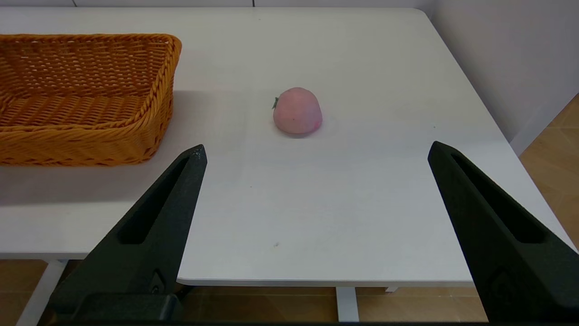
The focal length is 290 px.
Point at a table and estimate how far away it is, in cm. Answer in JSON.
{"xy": [316, 204], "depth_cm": 34.1}
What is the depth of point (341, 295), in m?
0.84
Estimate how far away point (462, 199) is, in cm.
9.8
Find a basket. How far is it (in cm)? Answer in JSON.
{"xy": [90, 136], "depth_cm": 30.7}
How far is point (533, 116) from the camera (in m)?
0.40
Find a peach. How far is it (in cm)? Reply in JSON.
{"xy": [297, 111], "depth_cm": 38.8}
